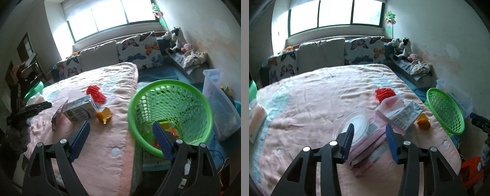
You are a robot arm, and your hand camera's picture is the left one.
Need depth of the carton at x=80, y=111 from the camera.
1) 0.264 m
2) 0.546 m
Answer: 1)
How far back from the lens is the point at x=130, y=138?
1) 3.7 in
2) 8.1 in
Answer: 2)
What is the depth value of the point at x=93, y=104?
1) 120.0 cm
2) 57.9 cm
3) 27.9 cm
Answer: 3)
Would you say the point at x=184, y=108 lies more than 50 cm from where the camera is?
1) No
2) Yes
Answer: 1)
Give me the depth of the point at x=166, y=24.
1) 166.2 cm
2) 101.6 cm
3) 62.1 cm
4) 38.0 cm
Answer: 2)
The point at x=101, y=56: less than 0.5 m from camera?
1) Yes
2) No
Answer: 2)
